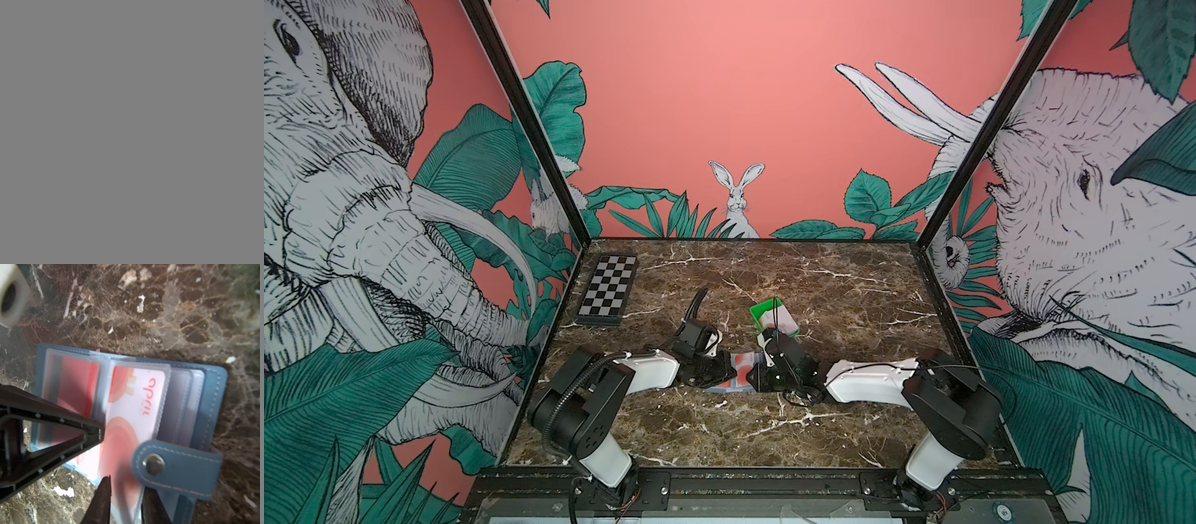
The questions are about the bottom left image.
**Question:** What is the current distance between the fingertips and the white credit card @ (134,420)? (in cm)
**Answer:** Around 3.6 cm.

